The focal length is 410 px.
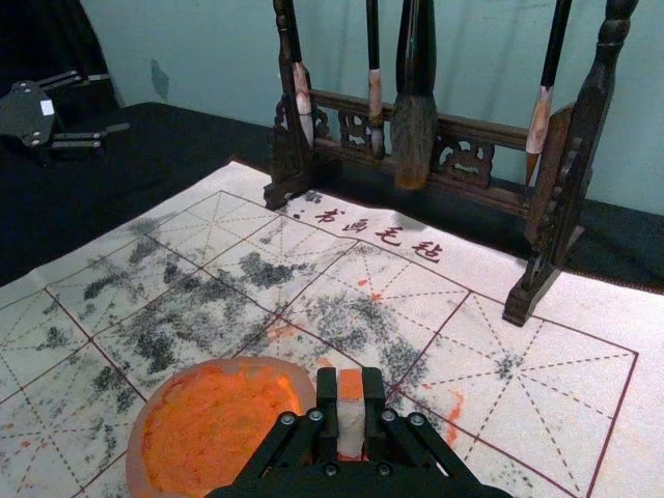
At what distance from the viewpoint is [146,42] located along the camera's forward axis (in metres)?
0.71

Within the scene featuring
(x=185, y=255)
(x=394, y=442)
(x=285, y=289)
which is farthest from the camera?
(x=185, y=255)

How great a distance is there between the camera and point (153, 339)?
29.1cm

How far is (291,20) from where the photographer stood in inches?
12.66

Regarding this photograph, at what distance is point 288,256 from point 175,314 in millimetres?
101

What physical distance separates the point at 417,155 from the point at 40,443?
29.3cm

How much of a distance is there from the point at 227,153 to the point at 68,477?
413mm

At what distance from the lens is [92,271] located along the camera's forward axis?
1.205 ft

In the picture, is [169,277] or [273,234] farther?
[273,234]

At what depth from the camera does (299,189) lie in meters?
0.42

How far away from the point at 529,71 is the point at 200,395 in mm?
356

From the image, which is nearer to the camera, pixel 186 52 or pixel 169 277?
pixel 169 277

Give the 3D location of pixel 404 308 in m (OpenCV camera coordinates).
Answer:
(0.051, 0.041, 0.282)

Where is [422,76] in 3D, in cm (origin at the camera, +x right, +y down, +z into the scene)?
(5.8, -10.8, 25.3)

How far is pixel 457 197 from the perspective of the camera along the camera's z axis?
0.38 metres

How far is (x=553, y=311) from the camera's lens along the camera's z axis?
26.3cm

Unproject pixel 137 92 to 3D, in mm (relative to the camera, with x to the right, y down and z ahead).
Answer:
(-390, -318, 825)

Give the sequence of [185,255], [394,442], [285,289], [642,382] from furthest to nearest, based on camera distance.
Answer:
[185,255] → [285,289] → [642,382] → [394,442]

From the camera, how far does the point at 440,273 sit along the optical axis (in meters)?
0.30

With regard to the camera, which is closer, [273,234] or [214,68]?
[273,234]

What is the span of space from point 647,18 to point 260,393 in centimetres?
35.2

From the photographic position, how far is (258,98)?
589 mm

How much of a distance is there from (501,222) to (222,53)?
0.47 m
